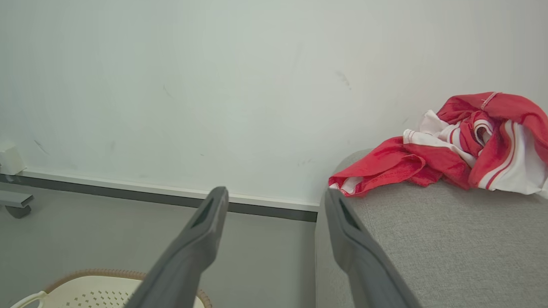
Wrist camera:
| less depth (the seat at pixel column 463, row 261 vs pixel column 192, row 149) | seat at pixel column 463, row 261 |
| the clothing at pixel column 463, row 149 range from camera (meters) | 0.321 |
| camera-nearest of the basket at pixel column 73, row 306 and pixel column 347, row 149 | basket at pixel column 73, row 306 |
| camera-to-pixel column 472, row 220 distance (meters) | 0.266 |
| distance from camera to pixel column 36, row 20 (meters) | 0.594 |
| pixel column 37, row 190 or pixel column 142, row 7 in front | pixel column 142, row 7 |
| depth reading for pixel column 459, row 117 (meters) | 0.369 |
| distance the clothing at pixel column 463, row 149 to the basket at pixel column 73, row 306 (meters) | 0.682 |
